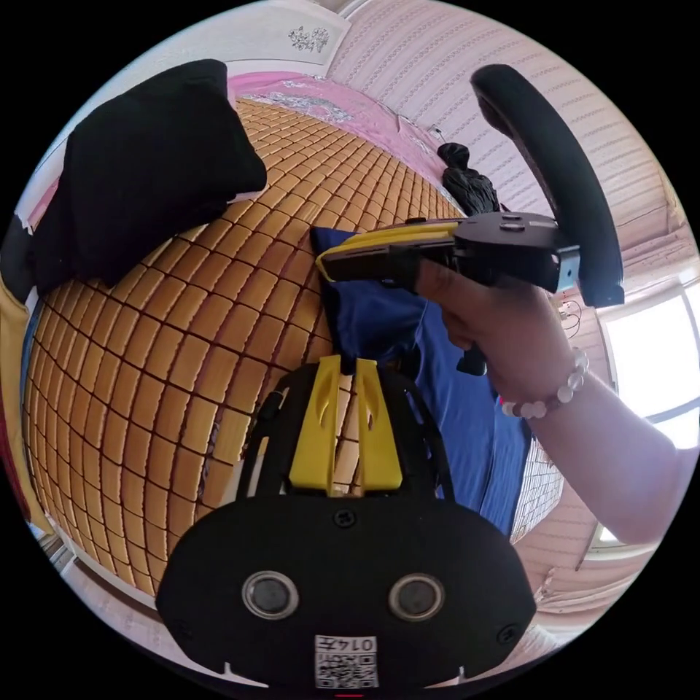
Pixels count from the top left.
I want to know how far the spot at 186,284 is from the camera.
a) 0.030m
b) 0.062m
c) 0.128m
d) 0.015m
c) 0.128m
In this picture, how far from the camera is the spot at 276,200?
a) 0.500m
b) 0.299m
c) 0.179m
c) 0.179m
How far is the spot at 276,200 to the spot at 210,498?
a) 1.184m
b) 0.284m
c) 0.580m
b) 0.284m
